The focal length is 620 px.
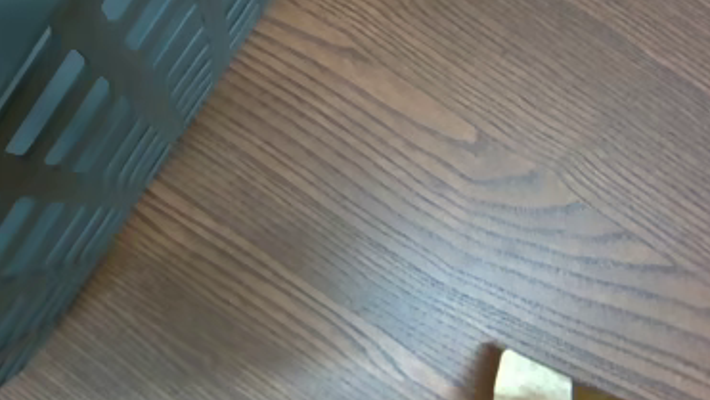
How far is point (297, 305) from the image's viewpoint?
339mm

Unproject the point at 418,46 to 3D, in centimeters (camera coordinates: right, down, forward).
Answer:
(3.4, -8.5, 35.8)

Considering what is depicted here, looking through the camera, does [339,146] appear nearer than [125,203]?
No

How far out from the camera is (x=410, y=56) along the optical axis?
1.170 ft

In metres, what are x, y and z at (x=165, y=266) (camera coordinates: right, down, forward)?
(-0.104, 0.037, 0.333)

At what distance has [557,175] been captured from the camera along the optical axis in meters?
0.360

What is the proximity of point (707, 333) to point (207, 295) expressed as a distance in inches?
11.03

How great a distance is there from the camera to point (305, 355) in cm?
33.7

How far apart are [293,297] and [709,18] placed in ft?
0.927

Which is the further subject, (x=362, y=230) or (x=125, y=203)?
(x=362, y=230)

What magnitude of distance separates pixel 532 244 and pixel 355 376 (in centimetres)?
12.3

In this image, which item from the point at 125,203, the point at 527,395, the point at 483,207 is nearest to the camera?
the point at 125,203

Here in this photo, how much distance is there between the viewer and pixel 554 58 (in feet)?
1.199

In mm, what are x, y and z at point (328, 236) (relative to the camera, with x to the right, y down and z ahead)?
(-15, 20, 343)

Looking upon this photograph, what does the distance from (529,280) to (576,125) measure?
91 millimetres

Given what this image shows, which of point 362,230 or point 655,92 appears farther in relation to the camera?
point 655,92

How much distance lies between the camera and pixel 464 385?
345 mm

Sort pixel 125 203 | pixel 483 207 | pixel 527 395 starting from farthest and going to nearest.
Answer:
pixel 483 207 > pixel 527 395 > pixel 125 203

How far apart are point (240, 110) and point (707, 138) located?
26.3cm

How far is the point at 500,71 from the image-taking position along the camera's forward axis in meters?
0.362

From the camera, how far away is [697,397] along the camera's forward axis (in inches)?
14.14

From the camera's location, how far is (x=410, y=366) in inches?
13.49

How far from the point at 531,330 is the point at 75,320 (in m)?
0.252
